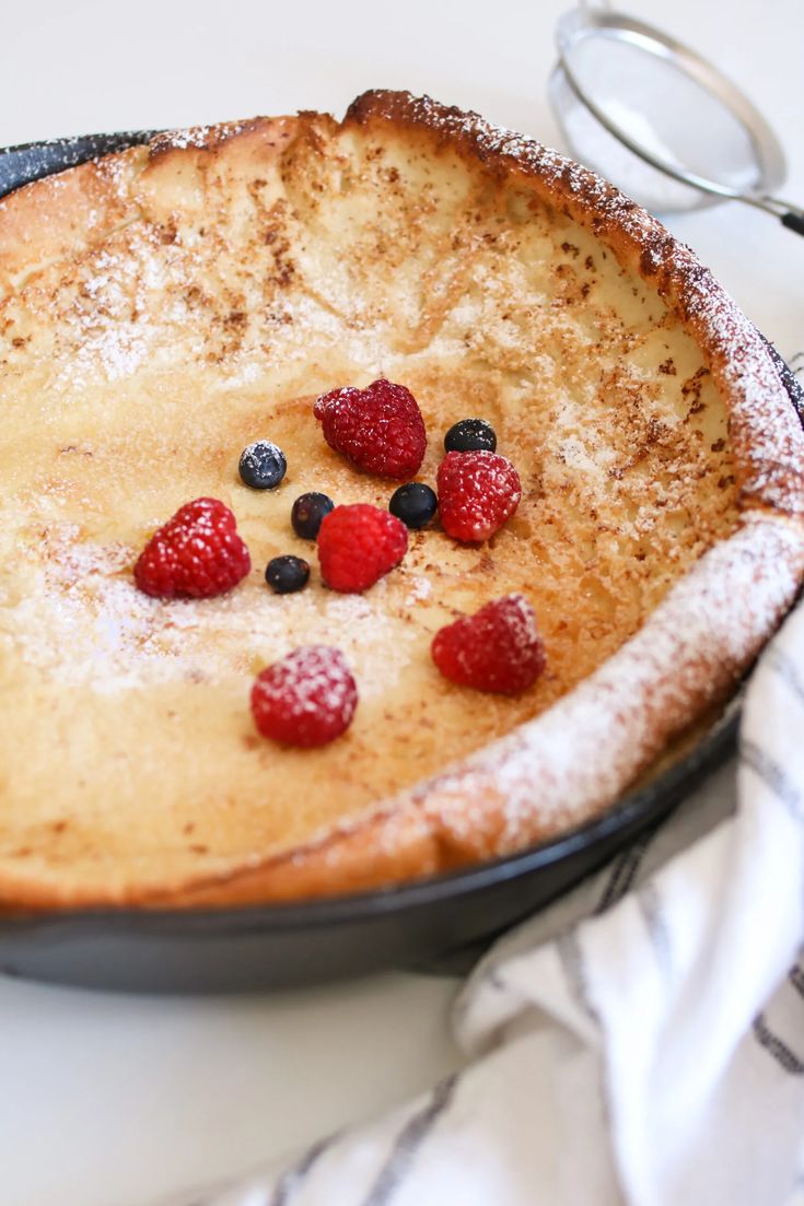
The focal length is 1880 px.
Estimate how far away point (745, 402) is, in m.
0.354
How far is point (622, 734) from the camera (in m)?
0.306
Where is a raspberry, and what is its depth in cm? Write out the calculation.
Location: (194, 553)
Opposite edges: (138, 585), (235, 529)
Size in the image = √((235 - 138)² + (585 - 529)²) = 112 px
Physical size ≈ 2.1 cm
Distance from the camera = focal length × physical size / size in the image = 1880 × 2.1 / 112 = 35.2 cm
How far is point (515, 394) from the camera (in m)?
0.397
